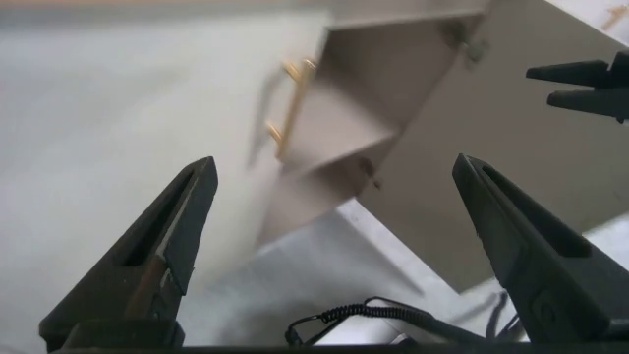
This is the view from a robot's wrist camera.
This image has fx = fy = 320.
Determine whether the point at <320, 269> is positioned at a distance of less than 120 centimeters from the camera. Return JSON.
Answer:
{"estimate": true}
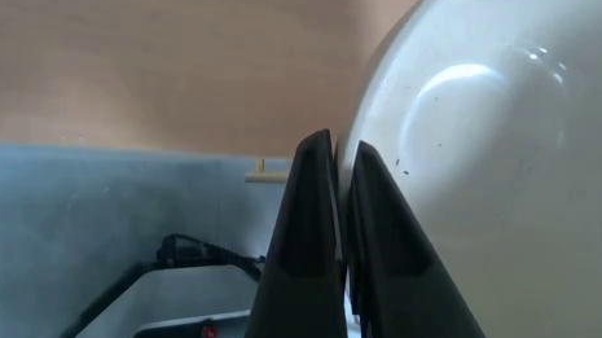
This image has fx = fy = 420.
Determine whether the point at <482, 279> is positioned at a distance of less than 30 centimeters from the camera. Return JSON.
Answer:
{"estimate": true}
